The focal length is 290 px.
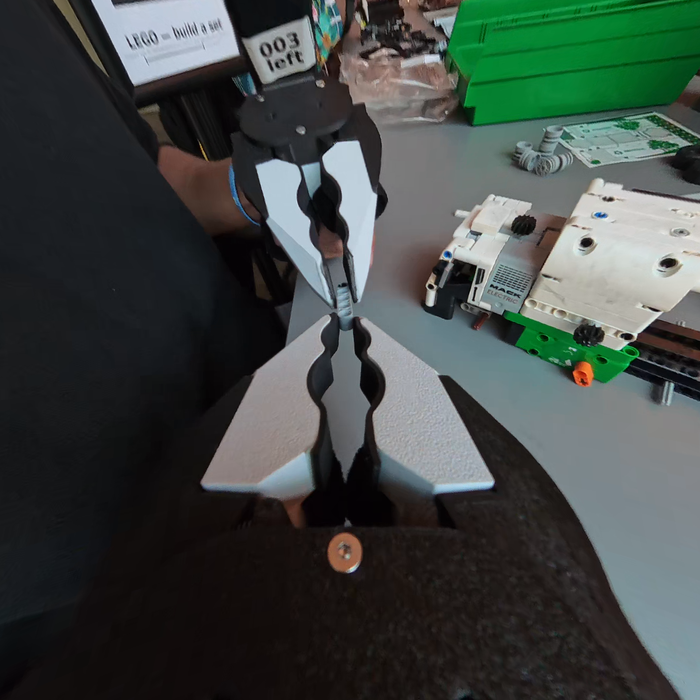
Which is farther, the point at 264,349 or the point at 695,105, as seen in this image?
the point at 695,105

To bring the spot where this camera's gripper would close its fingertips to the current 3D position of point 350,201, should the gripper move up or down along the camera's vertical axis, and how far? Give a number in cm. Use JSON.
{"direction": "up", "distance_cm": 6.8}

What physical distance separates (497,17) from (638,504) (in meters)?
0.698

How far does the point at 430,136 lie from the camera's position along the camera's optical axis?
430 mm

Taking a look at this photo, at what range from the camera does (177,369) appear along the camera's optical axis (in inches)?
7.98

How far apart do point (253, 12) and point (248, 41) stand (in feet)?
0.053

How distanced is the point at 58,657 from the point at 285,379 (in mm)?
66

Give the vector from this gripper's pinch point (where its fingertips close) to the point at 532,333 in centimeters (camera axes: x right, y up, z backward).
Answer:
(12.1, -0.4, -4.1)

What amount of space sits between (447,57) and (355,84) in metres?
0.164

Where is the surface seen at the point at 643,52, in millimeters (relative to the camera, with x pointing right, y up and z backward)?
(357, 362, -357)

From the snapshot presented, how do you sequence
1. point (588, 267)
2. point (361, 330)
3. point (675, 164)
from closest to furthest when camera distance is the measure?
1. point (361, 330)
2. point (588, 267)
3. point (675, 164)

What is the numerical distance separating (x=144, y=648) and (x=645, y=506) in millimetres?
213

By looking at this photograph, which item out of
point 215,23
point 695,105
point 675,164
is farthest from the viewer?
point 215,23

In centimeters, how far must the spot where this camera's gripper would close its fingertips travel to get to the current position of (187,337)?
14.2

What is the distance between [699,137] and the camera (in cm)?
34.6

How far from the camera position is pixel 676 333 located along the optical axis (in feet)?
0.588

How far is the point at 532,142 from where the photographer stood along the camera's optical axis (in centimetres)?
38.7

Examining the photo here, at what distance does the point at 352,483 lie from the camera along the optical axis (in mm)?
167

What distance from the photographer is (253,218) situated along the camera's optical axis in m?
0.330

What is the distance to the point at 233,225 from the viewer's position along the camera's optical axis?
37.9cm

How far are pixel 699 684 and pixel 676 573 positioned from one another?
37 mm

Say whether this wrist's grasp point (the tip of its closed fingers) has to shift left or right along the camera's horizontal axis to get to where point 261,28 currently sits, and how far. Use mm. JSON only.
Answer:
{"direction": "left", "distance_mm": 47}

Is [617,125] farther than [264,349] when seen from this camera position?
Yes

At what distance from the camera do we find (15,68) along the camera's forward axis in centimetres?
15.4

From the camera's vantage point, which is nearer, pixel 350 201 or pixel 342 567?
pixel 342 567

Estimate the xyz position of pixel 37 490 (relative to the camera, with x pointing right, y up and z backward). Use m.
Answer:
(-0.135, -0.060, -0.126)

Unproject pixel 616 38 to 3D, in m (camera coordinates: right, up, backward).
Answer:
(0.315, 0.368, -0.347)
